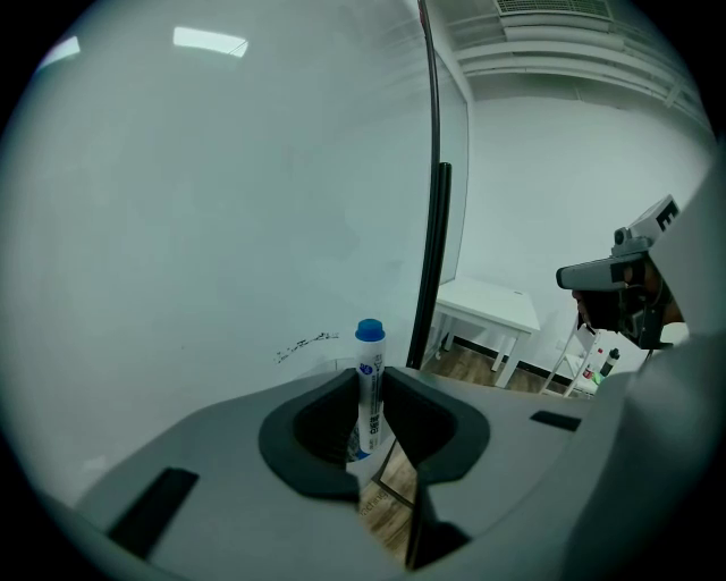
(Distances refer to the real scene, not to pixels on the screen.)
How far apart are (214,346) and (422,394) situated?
0.102 m

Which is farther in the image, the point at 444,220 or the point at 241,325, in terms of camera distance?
the point at 444,220

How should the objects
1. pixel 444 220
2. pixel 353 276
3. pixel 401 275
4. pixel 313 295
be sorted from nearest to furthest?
pixel 313 295 → pixel 353 276 → pixel 401 275 → pixel 444 220

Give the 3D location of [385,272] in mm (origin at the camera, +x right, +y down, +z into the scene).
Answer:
(19, -15, 158)

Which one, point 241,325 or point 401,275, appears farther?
point 401,275

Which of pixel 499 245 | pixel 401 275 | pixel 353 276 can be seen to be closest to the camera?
pixel 353 276

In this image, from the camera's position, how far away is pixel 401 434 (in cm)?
7.8

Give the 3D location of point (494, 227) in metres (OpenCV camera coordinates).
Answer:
(1.108, -0.525, 1.214)

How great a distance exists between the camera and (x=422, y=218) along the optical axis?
188 mm

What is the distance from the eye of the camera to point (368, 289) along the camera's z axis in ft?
0.479

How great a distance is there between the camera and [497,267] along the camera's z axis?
1260mm

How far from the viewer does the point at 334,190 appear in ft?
0.319

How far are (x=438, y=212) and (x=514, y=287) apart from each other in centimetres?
156.7

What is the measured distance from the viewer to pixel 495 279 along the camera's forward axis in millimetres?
1287

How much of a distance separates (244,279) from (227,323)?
24mm

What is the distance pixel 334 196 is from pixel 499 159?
1882mm

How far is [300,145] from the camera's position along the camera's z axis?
73mm

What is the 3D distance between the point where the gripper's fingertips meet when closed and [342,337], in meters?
0.039

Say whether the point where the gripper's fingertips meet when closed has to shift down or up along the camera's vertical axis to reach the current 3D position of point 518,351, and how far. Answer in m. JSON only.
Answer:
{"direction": "down", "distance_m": 0.241}

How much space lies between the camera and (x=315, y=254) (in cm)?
10.1

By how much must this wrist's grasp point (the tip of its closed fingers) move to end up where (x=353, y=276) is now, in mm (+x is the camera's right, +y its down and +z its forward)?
(-16, -63, 19)

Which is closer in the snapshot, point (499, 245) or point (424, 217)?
point (424, 217)

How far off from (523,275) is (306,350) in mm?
1739

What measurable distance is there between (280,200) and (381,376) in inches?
4.43

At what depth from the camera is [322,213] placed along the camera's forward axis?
97mm

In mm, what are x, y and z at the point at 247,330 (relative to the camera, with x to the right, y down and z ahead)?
(-62, 22, 79)

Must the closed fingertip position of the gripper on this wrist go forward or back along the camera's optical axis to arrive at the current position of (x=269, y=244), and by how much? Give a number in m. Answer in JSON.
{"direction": "back", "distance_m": 0.031}
